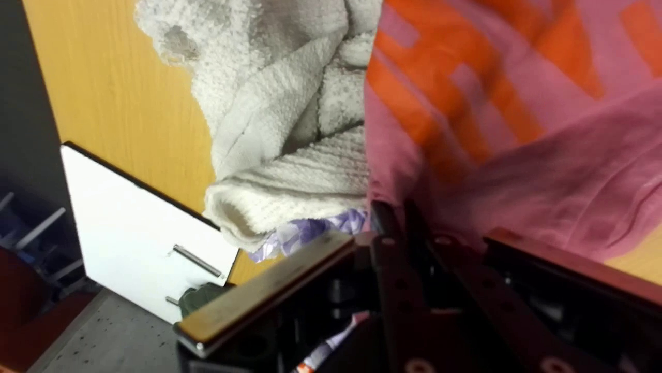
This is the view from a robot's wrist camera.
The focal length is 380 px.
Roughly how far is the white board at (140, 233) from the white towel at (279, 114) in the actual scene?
About 334 mm.
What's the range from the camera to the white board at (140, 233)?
About 433 mm.
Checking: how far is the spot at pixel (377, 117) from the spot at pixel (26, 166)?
About 2511 mm.
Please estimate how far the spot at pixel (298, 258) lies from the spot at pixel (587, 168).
About 144 mm.
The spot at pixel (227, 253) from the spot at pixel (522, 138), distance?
About 306 mm.
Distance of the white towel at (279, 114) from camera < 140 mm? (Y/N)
N.
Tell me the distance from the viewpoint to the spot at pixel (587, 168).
About 176 mm.
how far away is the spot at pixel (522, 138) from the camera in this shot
About 170 mm.
